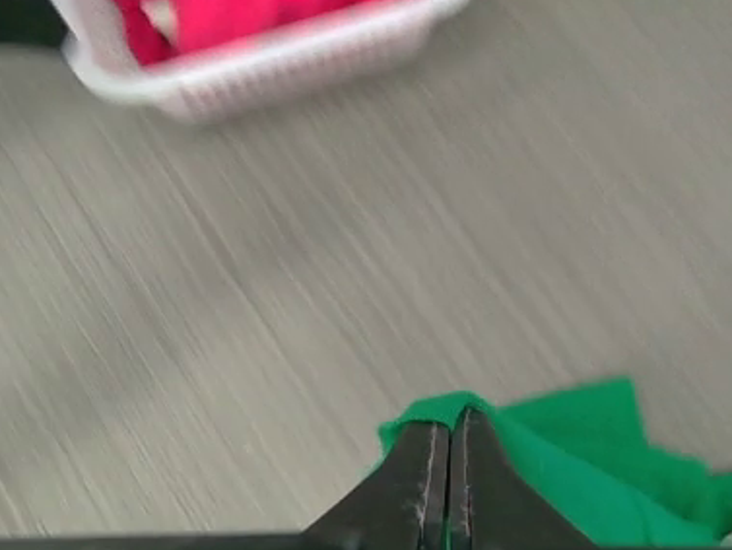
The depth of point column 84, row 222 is 23 in.
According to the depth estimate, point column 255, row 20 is 21 in from the camera.
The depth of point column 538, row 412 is 20 in.
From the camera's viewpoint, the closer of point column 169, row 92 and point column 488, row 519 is point column 488, row 519.
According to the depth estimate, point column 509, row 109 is 23 in from the camera.
